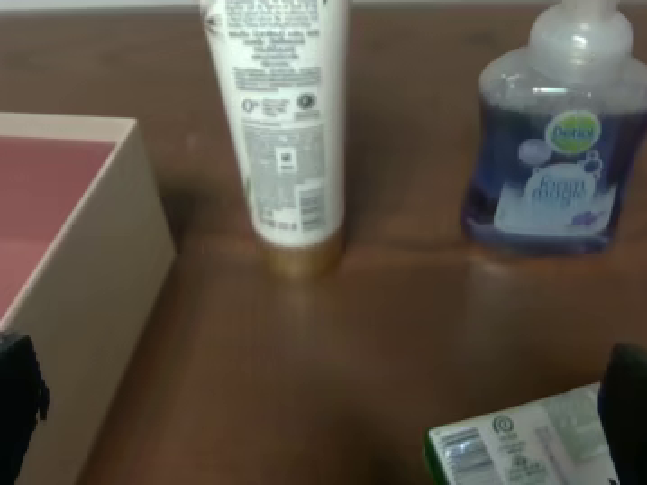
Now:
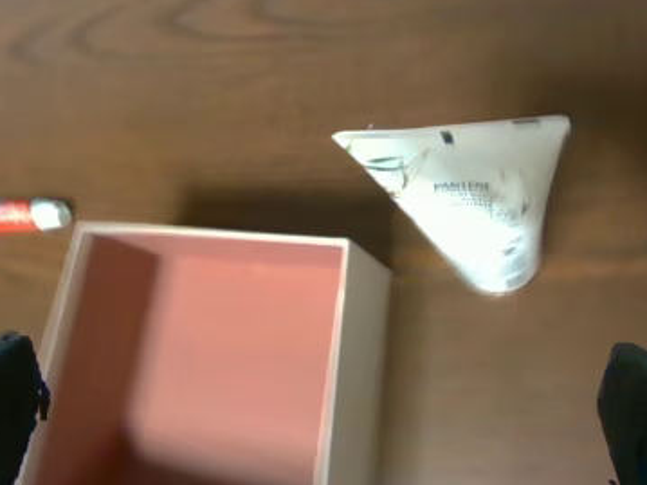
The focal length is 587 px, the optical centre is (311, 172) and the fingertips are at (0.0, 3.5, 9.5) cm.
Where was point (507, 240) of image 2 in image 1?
[304, 71]
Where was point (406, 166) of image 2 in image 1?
out of view
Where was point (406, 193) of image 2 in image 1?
out of view
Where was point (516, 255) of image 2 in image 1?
[313, 123]
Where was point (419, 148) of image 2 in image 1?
out of view
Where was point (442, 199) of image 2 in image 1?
out of view
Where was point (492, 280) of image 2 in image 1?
[282, 191]
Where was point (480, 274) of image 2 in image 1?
[268, 179]
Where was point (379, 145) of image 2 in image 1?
out of view
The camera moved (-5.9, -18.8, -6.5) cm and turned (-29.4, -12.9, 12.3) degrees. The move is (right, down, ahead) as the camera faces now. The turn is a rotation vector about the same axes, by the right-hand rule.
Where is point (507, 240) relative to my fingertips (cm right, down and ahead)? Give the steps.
Match in image 1: (304, 71)
Lens distortion: small
Corrected for the turn = (304, 71) rotated by (29.4, 12.9, -12.3) degrees = (389, -323)
Shift in y = -323 - 240 = -563 px
Pixels from centre = -323 - 172 = -495 px
Depth = (focal length * move down - pixels from centre * move ahead) / shift = (587 * (-18.8) - (-495) * (-6.5)) / (-563) = (-11035.6 - 3217.5) / (-563) = -14253.1 / (-563) = 25.3 cm
Right of the camera = (x - centre x) * depth / focal length = (507 - 311) * 25.3 / 587 = 8.4 cm
Down from the camera = (y - centre y) * depth / focal length = (240 - 172) * 25.3 / 587 = 2.9 cm
Offset = (right, down, depth) - fingertips = (8.4, 2.9, 25.3) - (0.0, 3.5, 9.5) = (8.4, -0.6, 15.8) cm
Between the fingers? no
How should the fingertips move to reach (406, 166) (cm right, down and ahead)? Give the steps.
Match in image 1: out of view, so can't triangulate
Depth ~ 21.1 cm
Right of the camera = (x - centre x) * depth / focal length = (406 - 311) * 21.1 / 587 = 3.4 cm
Down from the camera = (y - centre y) * depth / focal length = (166 - 172) * 21.1 / 587 = -0.2 cm
Offset = (right, down, depth) - fingertips = (3.4, -0.2, 21.1) - (0.0, 3.5, 9.5) = (3.4, -3.7, 11.6) cm
Between the fingers? no
